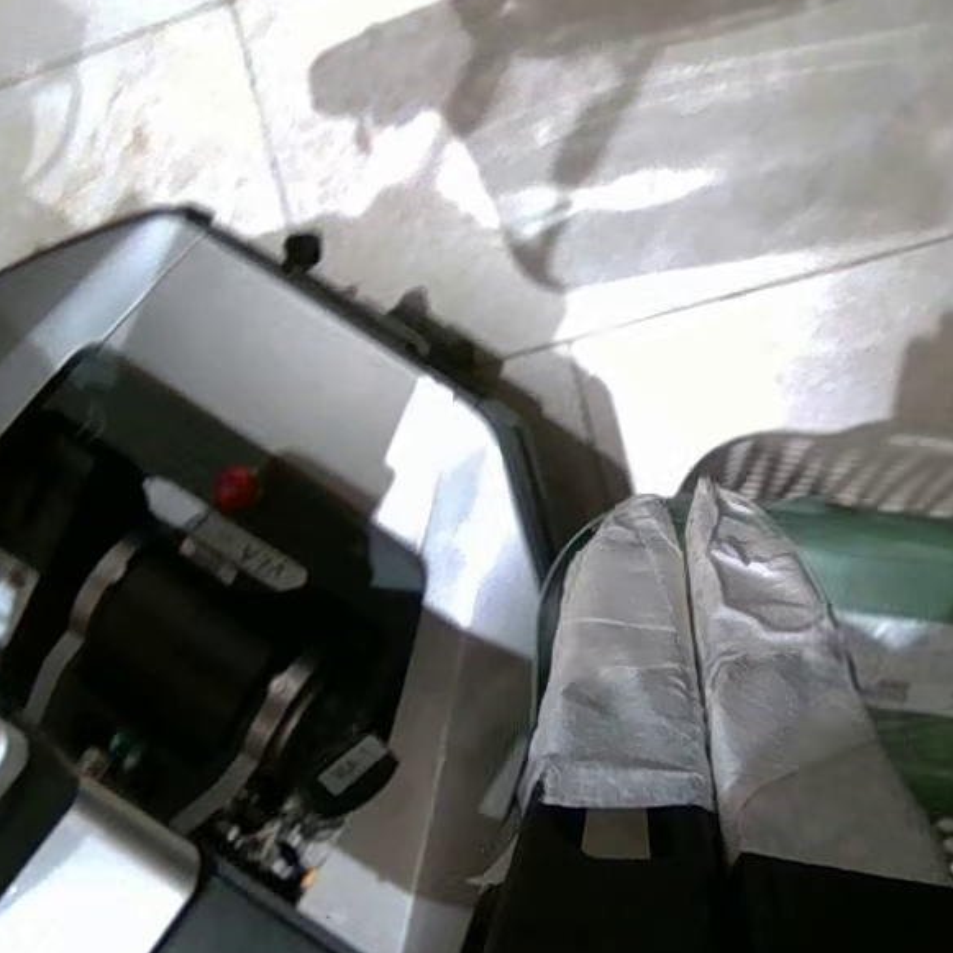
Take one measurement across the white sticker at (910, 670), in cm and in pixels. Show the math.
Real size ≈ 7.1 cm
Endpoints: (906, 710), (917, 621)
Size in pixels = √((917 - 906)² + (710 - 621)²) = 90 px
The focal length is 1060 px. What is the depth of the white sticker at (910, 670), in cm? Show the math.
Depth = focal length · real size / size in pixels = 1060 · 7.1 / 90 = 83.6 cm
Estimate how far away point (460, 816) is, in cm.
65.1
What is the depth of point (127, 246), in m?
0.623
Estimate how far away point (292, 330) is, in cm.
61.2
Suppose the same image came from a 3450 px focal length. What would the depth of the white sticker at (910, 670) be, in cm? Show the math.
Depth = focal length · real size / size in pixels = 3450 · 7.1 / 90 = 272.2 cm
